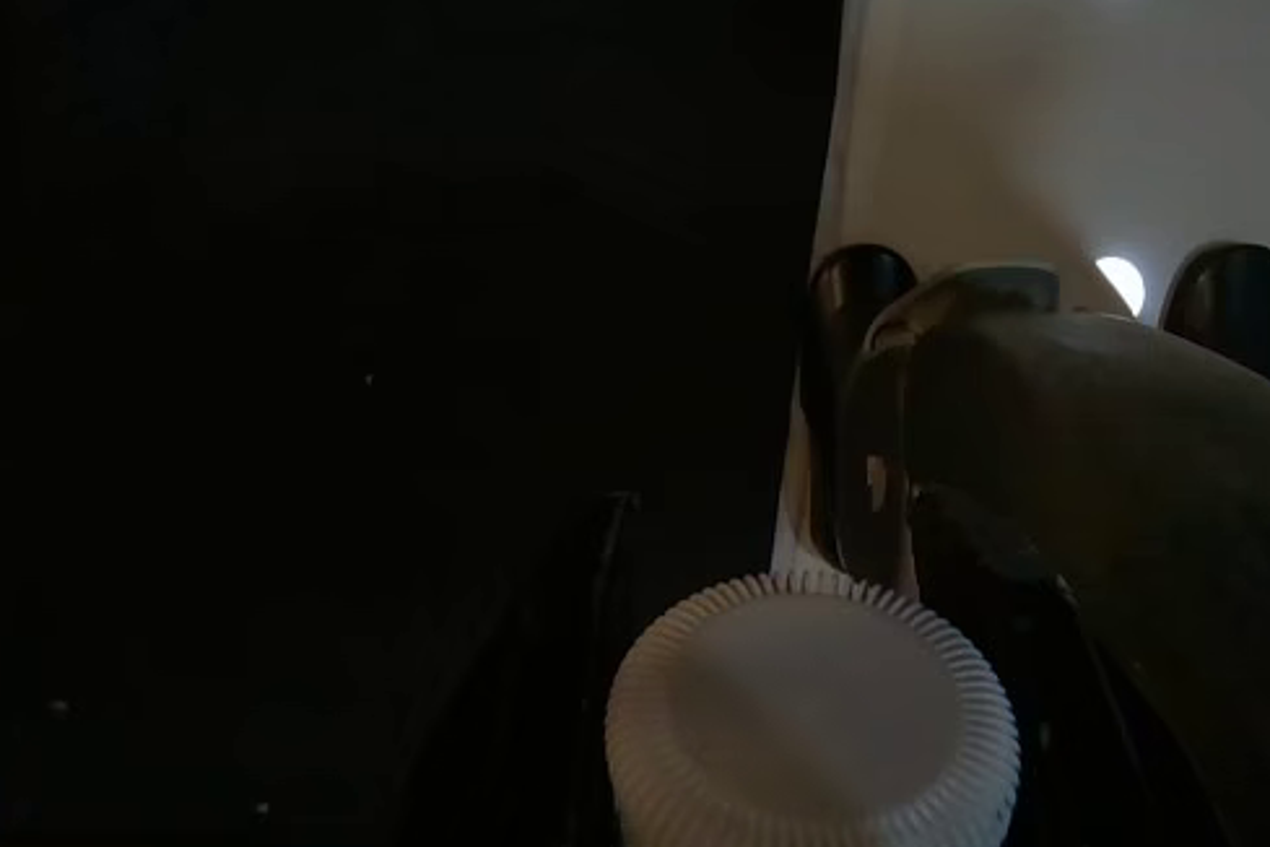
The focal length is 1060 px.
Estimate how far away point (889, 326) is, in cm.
34.6
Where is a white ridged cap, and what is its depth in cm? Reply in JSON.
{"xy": [814, 741], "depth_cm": 7.0}
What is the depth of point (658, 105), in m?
0.582
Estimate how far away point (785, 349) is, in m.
0.627
